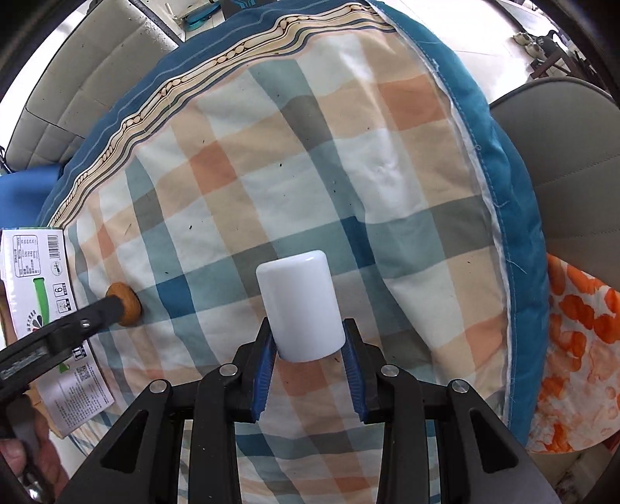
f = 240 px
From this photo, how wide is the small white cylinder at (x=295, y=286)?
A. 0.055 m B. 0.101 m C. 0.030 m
C
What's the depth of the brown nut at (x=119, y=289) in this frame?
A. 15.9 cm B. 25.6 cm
A
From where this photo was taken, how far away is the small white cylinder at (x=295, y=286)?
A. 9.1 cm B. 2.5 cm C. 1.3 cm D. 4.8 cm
A
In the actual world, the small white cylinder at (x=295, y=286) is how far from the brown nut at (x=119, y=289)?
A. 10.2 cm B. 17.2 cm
B
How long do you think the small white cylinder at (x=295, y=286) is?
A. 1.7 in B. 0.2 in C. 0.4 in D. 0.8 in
A
